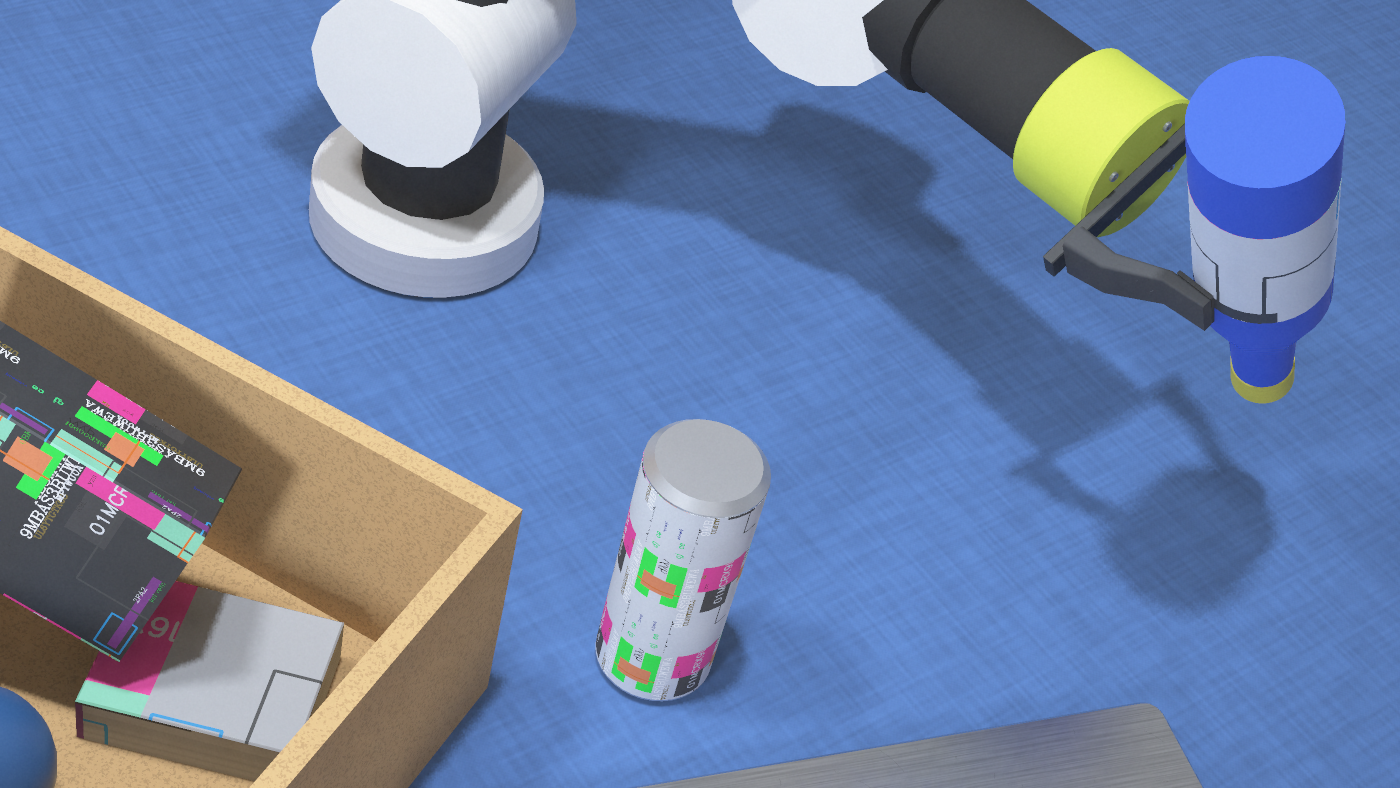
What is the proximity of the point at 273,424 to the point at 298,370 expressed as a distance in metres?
0.169

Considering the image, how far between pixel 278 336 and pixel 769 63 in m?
0.391

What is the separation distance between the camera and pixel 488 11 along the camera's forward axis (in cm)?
95.6

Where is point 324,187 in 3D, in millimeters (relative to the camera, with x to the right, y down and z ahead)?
(-193, -106, 1039)

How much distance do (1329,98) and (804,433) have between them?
0.342m

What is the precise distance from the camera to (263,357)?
996 millimetres

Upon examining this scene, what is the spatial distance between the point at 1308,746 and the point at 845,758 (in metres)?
0.234

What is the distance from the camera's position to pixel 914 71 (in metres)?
0.964

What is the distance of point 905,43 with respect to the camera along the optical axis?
0.953 m

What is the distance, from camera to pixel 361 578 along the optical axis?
86.4 cm

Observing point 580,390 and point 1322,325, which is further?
point 1322,325

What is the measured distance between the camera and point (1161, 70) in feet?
4.360

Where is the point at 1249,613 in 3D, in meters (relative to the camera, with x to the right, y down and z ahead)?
(0.273, 0.109, 1.004)

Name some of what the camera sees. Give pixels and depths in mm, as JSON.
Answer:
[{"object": "can", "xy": [681, 557], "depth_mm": 823}, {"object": "bottle", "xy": [1265, 210], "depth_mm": 786}]

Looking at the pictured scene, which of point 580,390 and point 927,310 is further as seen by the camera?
point 927,310

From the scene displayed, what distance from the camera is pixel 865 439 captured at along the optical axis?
3.403 ft

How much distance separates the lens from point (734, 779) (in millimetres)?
862

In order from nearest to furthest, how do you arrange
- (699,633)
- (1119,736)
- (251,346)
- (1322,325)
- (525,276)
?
1. (699,633)
2. (1119,736)
3. (251,346)
4. (525,276)
5. (1322,325)
